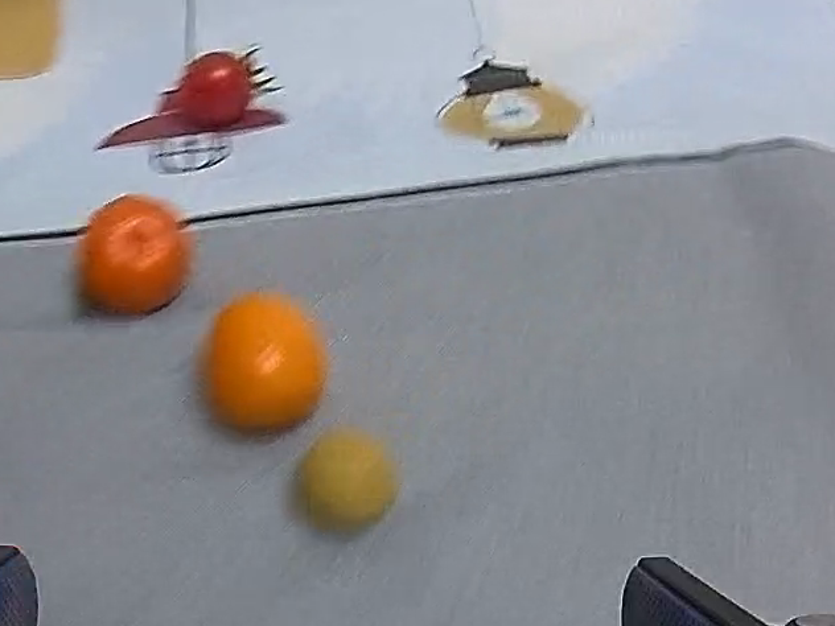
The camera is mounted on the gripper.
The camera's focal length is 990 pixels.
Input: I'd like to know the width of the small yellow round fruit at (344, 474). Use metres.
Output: 0.028
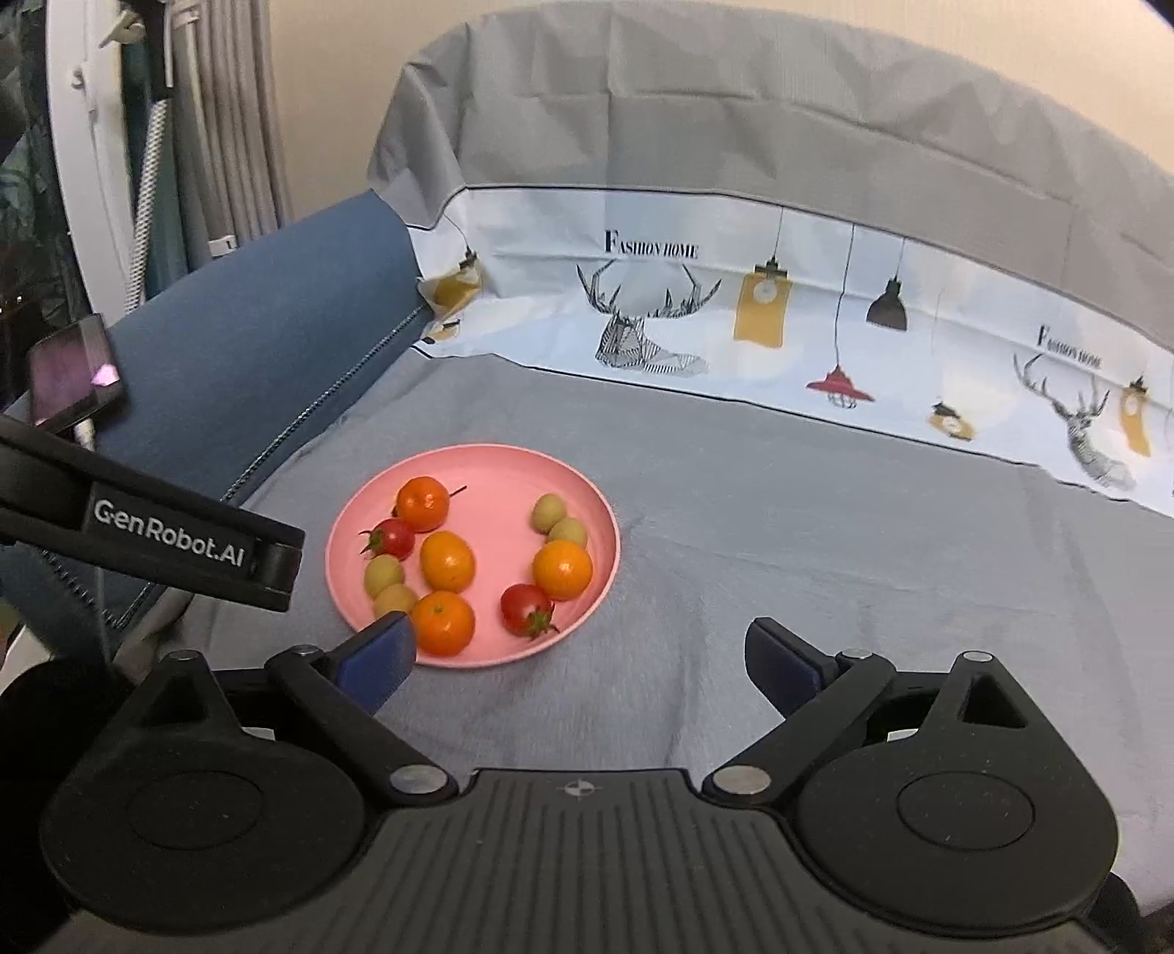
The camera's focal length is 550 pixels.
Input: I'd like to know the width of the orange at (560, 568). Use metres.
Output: 0.037
